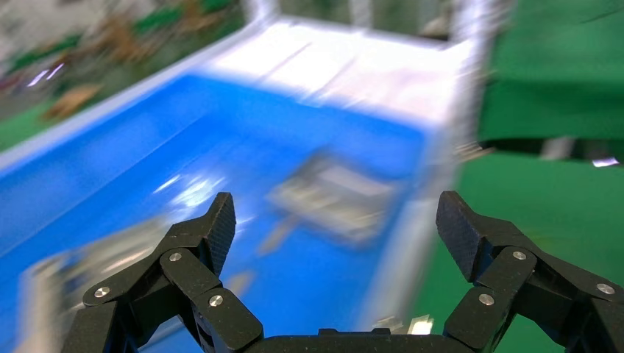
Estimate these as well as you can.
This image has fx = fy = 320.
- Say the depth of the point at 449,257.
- 57.7 cm
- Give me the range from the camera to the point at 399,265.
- 28.5 cm
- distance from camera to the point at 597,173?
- 67.2 cm
